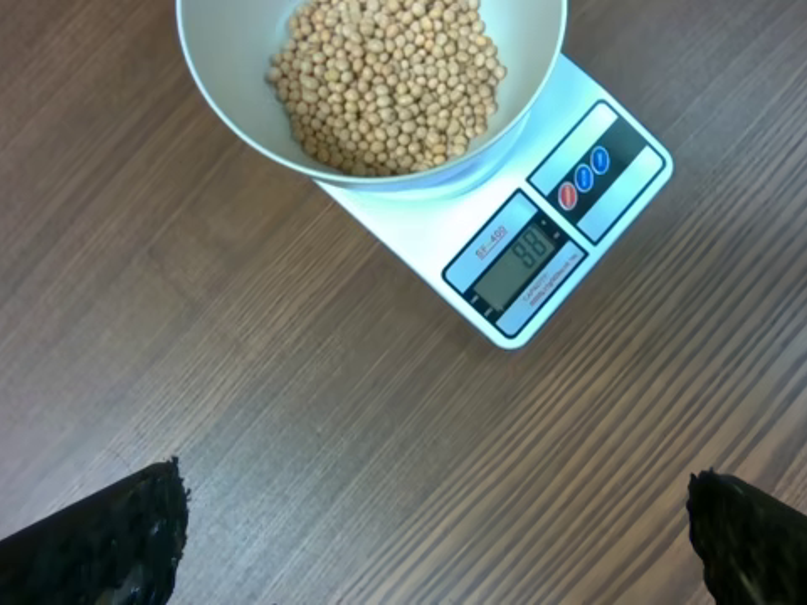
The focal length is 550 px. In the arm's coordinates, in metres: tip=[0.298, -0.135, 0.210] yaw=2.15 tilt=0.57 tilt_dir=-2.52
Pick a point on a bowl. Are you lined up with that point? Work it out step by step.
Bowl: pixel (232, 31)
Going straight down, the gripper lands at: (458, 406)
Error right in the image: about -0.109 m
Error up in the image: about 0.182 m
Image right, in the arm's axes = (cos(yaw), sin(yaw)) = (cos(2.15), sin(2.15)) = (-0.547, 0.837)
Image up, in the arm's axes = (-sin(yaw), cos(yaw)) = (-0.837, -0.547)
Move = error right * image right + error up * image up = -0.109 * (-0.547, 0.837) + 0.182 * (-0.837, -0.547) = (-0.093, -0.191) m
New position = tip + move = (0.298, -0.135) + (-0.093, -0.191) = (0.205, -0.326) m
Length of the move = sqrt((-0.093)^2 + (-0.191)^2) = 0.212 m
Lined up (within 0.02 m)? 0.212 >= 0.02, so no
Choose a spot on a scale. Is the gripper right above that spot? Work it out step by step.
Scale: pixel (505, 234)
Going straight down, the gripper lands at: (458, 406)
Error right in the image: about 0.025 m
Error up in the image: about 0.097 m
Image right, in the arm's axes = (cos(yaw), sin(yaw)) = (cos(2.15), sin(2.15)) = (-0.547, 0.837)
Image up, in the arm's axes = (-sin(yaw), cos(yaw)) = (-0.837, -0.547)
Move = error right * image right + error up * image up = 0.025 * (-0.547, 0.837) + 0.097 * (-0.837, -0.547) = (-0.095, -0.032) m
New position = tip + move = (0.298, -0.135) + (-0.095, -0.032) = (0.203, -0.167) m
Length of the move = sqrt((-0.095)^2 + (-0.032)^2) = 0.100 m
Lined up (within 0.02 m)? 0.100 >= 0.02, so no
